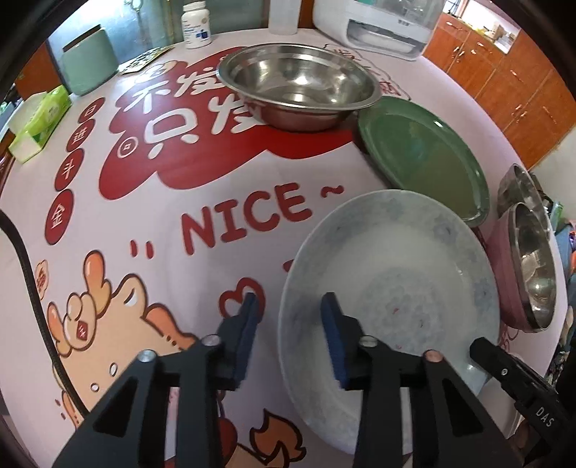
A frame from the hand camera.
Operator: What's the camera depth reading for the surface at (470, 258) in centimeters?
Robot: Depth: 13 centimeters.
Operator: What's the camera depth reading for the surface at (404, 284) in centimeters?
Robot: Depth: 14 centimeters.
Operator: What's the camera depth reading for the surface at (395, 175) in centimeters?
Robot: Depth: 16 centimeters.
